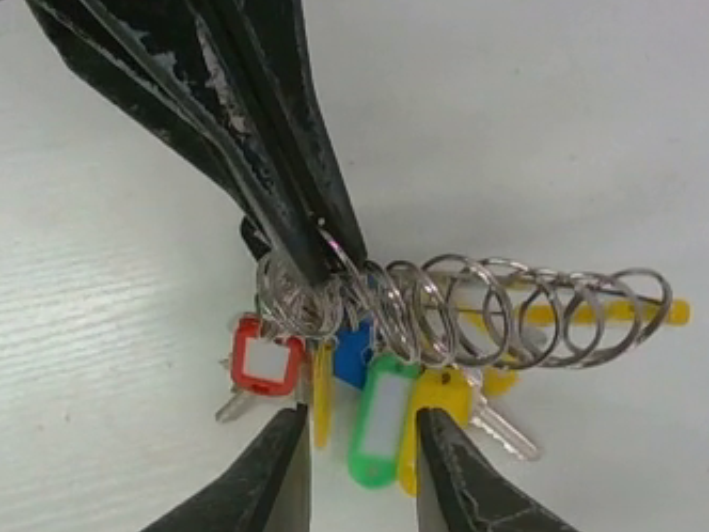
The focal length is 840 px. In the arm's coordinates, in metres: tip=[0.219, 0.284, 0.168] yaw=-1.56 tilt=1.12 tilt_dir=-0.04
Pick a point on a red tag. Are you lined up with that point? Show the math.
Red tag: at (268, 364)
Where the gripper would land if lowered vertically: (321, 472)
Gap right in the image ≈ -0.019 m
Gap up in the image ≈ 0.032 m
Image right, in the arm's axes = (cos(yaw), sin(yaw)) = (cos(-1.56), sin(-1.56)) = (0.011, -1.000)
Image up, in the arm's axes = (-sin(yaw), cos(yaw)) = (1.000, 0.011)
Move = gap right × image right + gap up × image up = -0.019 × (0.011, -1.000) + 0.032 × (1.000, 0.011) = (0.032, 0.019) m
New position = tip + move = (0.219, 0.284) + (0.032, 0.019) = (0.251, 0.303) m
Distance to move = √(0.032² + 0.019²) = 0.037 m
Lined up (within 0.02 m)? 0.037 ≥ 0.02, so no
